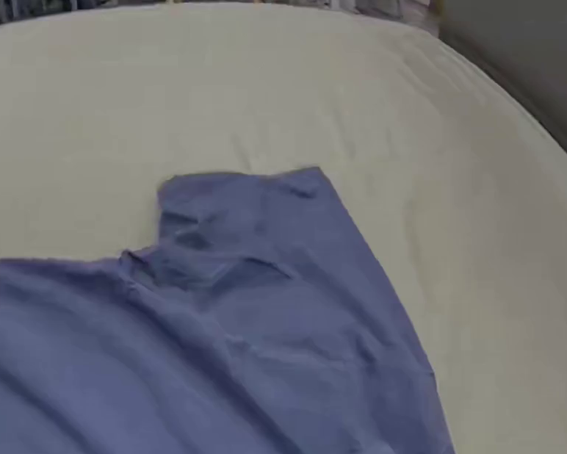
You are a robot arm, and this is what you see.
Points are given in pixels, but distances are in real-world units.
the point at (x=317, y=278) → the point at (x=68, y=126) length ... 14 inches
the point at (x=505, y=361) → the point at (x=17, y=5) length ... 133 inches
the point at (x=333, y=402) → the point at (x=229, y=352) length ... 3 inches
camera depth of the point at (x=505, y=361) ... 11 inches
